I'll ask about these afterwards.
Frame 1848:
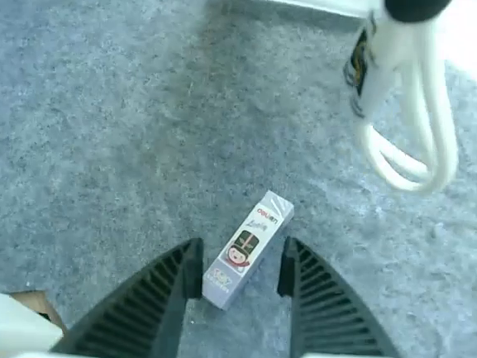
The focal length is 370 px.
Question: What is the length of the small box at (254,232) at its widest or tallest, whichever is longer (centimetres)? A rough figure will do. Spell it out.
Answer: six centimetres

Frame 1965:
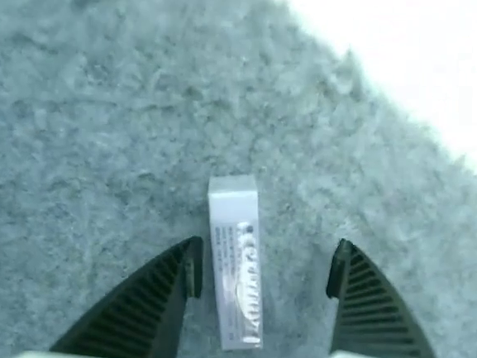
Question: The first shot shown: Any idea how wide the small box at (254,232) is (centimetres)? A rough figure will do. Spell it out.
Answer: two centimetres

